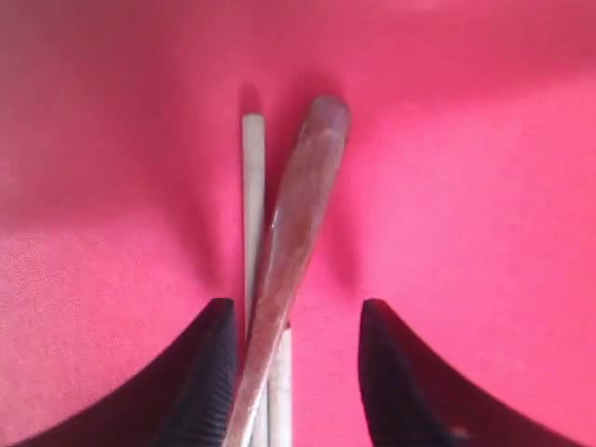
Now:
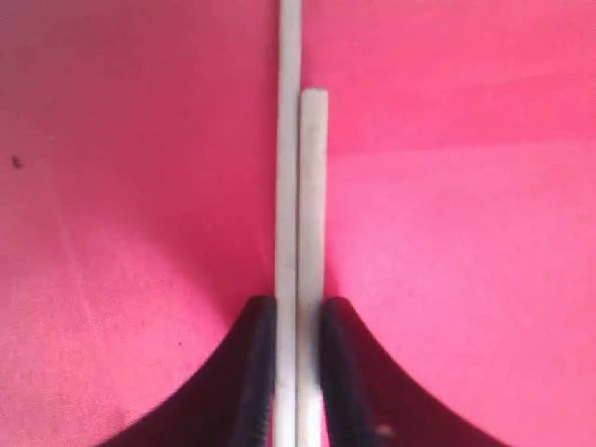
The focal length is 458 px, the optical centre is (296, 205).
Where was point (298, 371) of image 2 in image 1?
out of view
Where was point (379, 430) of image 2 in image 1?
on the gripper
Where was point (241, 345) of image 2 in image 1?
on the gripper
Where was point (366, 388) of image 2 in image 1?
on the gripper
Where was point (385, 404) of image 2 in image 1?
on the gripper
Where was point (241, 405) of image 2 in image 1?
on the gripper
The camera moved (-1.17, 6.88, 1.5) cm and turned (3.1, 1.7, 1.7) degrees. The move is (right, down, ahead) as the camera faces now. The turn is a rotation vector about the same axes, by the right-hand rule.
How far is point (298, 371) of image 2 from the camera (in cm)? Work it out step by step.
Match in image 1: out of view, so can't triangulate
Estimated depth ≈ 11.7 cm
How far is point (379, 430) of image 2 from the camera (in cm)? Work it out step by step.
Match in image 1: it moves with the camera, so can't triangulate
Estimated depth ≈ 6.4 cm
